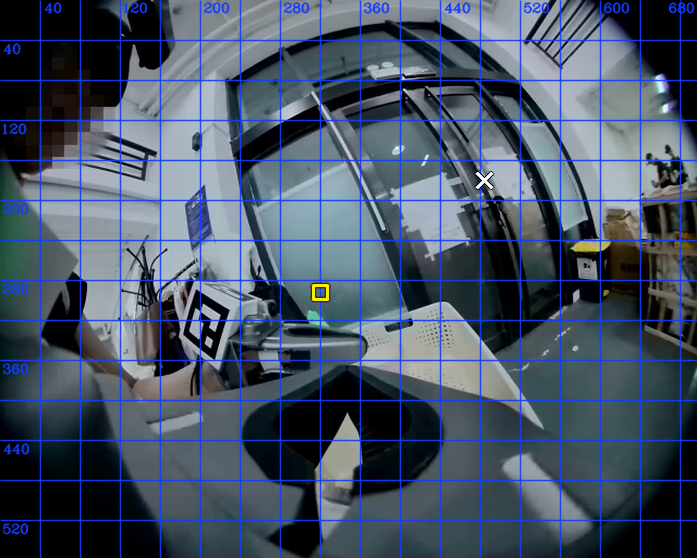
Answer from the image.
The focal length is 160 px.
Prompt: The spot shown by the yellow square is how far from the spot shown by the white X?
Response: around 160.5 cm

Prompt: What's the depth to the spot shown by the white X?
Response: around 95.7 cm

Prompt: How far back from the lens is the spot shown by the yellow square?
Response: around 130.1 cm

